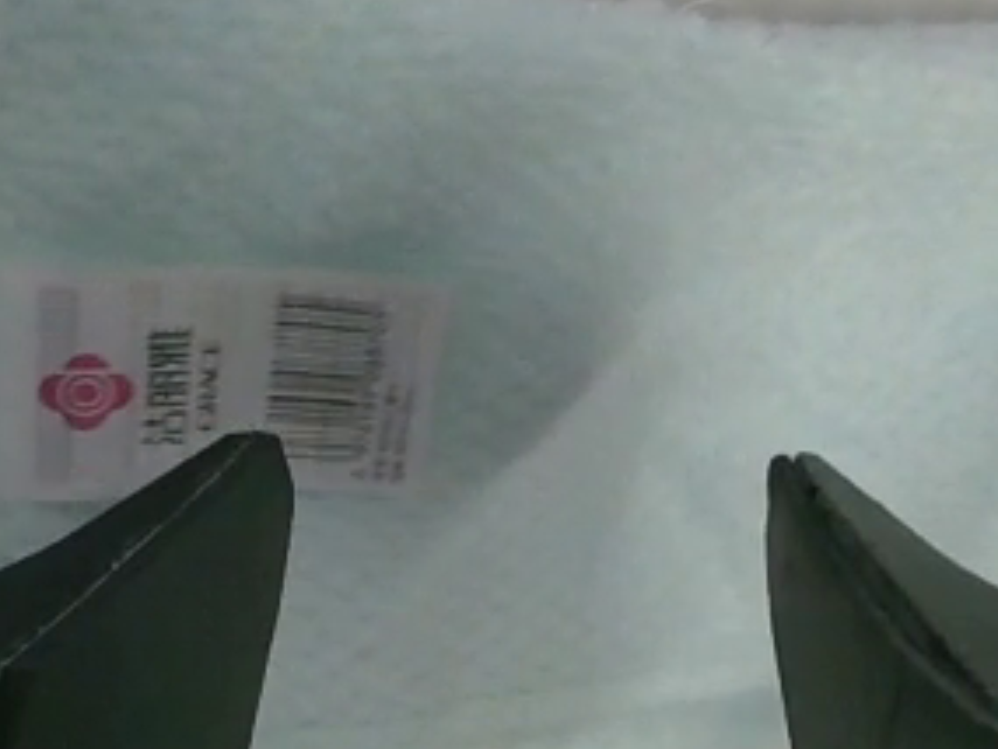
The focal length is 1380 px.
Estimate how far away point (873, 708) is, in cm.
9.6
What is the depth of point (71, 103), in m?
0.152
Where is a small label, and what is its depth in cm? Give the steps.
Location: (127, 365)
Edge pixels: (1, 386), (432, 386)
Size in pixels = 432 - 1 = 431 px
Real size ≈ 5.3 cm
Distance = focal length × real size / size in pixels = 1380 × 5.3 / 431 = 17.0 cm
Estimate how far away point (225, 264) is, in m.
0.164
